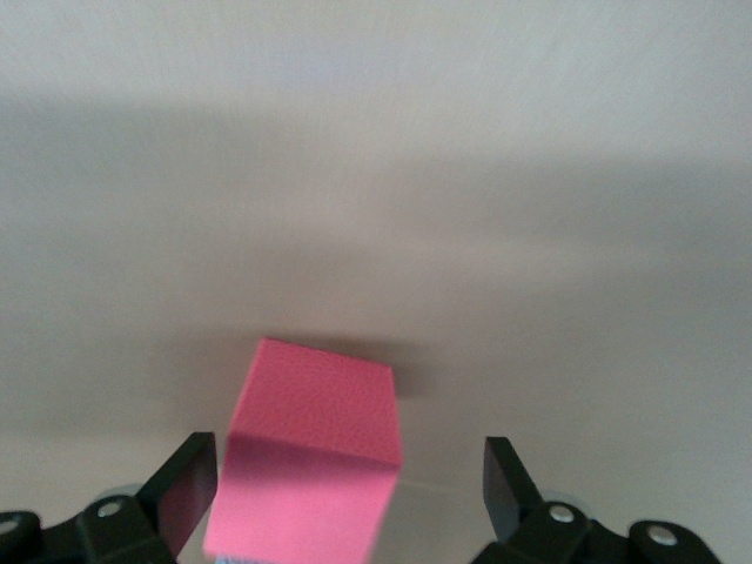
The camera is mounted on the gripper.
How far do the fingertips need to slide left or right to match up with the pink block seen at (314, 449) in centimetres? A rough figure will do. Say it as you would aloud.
one centimetre to the left
